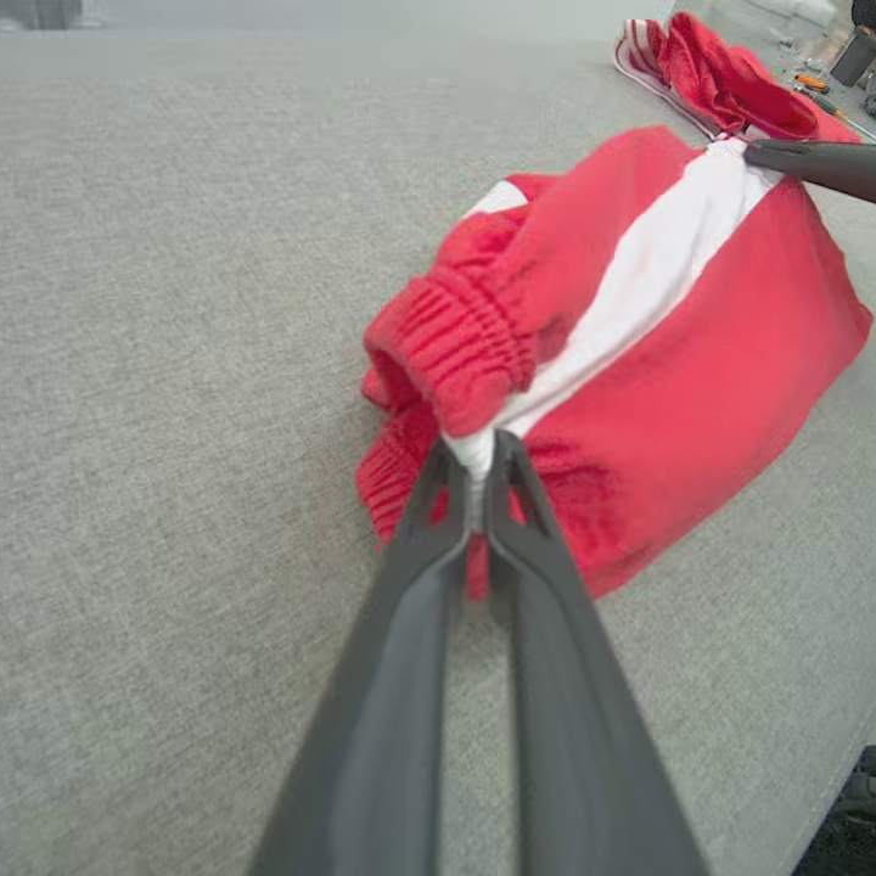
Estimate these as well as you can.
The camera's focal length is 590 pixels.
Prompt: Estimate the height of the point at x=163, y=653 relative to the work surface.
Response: 0.0 centimetres

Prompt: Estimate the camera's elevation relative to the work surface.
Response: 16.4 centimetres

